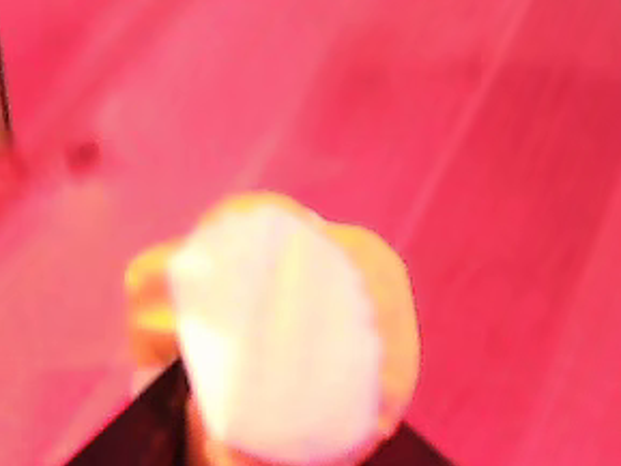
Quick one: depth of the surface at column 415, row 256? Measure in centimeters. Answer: 26.8 centimeters.
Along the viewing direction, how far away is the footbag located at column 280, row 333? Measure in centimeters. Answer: 9.3 centimeters.
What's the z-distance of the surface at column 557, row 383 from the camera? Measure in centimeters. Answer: 25.4 centimeters.
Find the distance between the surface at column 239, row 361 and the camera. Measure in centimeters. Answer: 9.2 centimeters.
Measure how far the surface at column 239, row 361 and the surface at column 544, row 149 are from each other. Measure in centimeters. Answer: 22.1 centimeters.
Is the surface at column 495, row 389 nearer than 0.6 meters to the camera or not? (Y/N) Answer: Y.
